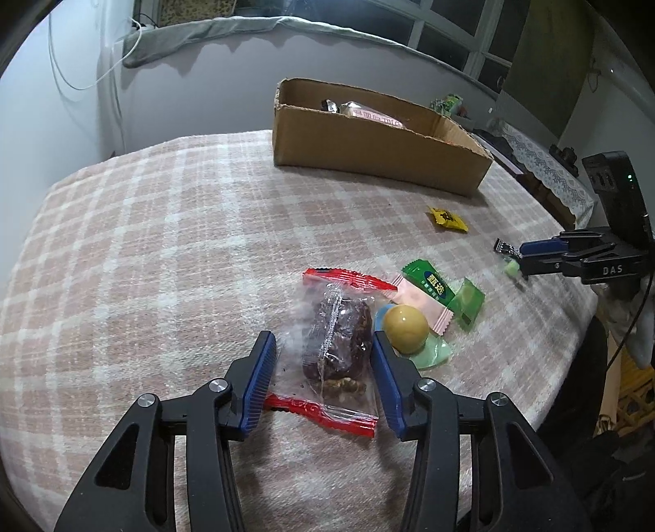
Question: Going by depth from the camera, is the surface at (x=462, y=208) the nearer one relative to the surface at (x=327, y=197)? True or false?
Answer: false

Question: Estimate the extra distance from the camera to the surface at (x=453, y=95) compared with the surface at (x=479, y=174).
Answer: Approximately 490 millimeters.

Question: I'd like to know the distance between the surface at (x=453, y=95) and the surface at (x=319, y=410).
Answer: Close to 1133 millimeters.

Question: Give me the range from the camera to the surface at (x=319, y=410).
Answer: Estimated at 103 millimeters.

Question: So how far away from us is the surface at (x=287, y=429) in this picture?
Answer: Maybe 99 millimeters.

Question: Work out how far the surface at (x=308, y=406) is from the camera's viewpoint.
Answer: Roughly 104 millimeters from the viewpoint.

